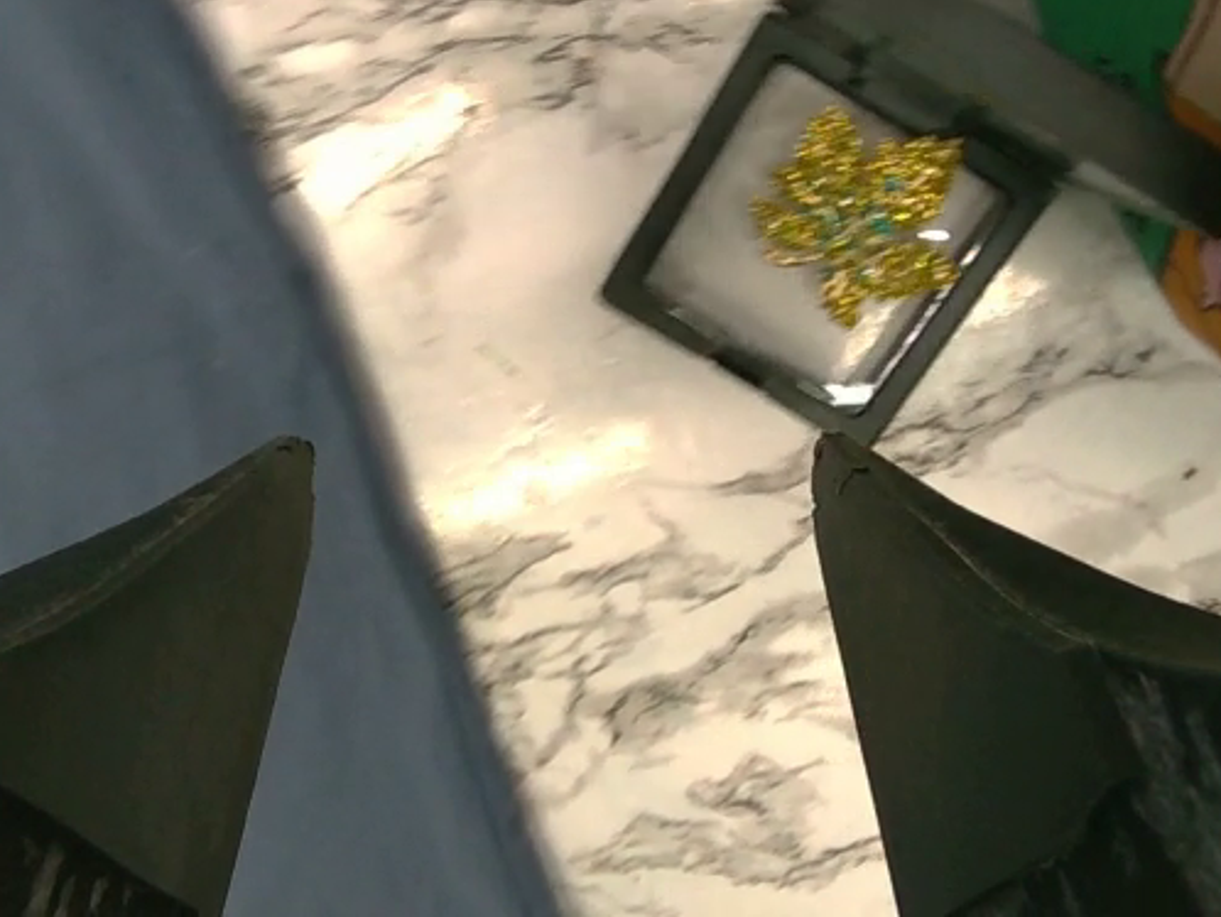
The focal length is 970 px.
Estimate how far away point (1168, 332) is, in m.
0.208
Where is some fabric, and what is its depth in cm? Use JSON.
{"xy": [64, 305], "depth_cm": 23.1}
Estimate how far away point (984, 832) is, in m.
0.084
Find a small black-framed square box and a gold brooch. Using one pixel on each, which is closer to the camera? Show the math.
Small black-framed square box: at (871, 40), depth ≈ 13.7 cm
Gold brooch: at (844, 212), depth ≈ 19.9 cm
Depths: 13.7 < 19.9
Closer: small black-framed square box
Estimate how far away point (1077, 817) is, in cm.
6.7
